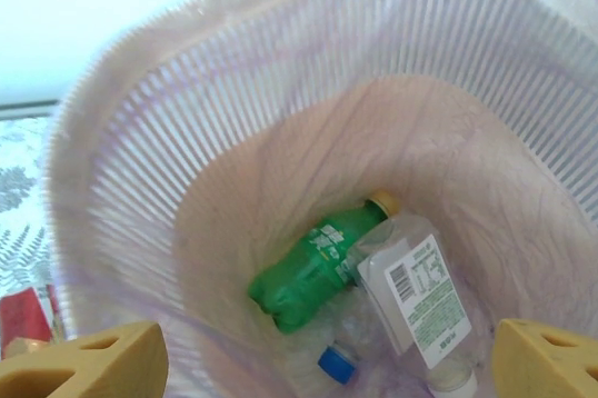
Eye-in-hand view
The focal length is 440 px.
Prompt: Is the green bottle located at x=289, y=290 positioned to the left or right of the gripper in this frame?
Response: left

Prompt: Measured only along the gripper's pointing direction, how far away from the fingertips is the green bottle?
Response: 23.3 cm

